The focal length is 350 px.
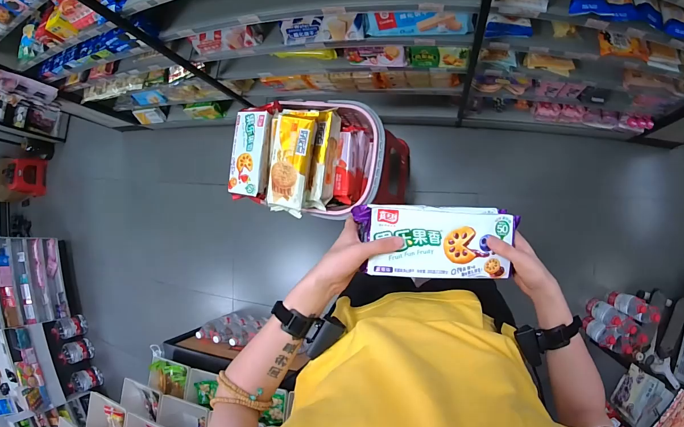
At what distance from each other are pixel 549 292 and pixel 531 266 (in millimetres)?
55

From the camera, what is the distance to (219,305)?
71.07 inches

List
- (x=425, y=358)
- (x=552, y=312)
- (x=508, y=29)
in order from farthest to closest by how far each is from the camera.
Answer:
(x=508, y=29) > (x=552, y=312) > (x=425, y=358)

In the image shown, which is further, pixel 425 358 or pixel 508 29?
pixel 508 29

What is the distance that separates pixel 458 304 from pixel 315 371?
24.8 cm

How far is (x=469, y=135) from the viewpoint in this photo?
1.545 m

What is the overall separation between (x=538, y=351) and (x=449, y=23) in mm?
778

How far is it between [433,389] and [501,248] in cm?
25.5

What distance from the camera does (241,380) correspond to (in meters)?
0.454

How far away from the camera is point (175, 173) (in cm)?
194.8

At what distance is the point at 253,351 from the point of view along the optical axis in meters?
0.472

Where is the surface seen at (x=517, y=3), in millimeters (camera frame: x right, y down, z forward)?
(376, -456, 590)

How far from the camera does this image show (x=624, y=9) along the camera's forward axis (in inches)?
19.45

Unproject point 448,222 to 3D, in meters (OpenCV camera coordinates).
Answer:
(0.158, 0.015, 0.504)

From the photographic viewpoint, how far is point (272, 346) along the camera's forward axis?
18.66 inches

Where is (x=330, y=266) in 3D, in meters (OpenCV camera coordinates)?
(-0.017, 0.074, 0.490)

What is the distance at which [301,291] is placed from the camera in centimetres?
48.9

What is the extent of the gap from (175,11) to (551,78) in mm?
1216

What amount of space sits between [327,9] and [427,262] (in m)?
0.609

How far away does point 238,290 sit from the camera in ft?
5.892

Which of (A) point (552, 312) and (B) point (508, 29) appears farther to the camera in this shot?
(B) point (508, 29)

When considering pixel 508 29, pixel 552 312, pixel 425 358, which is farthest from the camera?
pixel 508 29

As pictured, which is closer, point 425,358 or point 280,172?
point 425,358
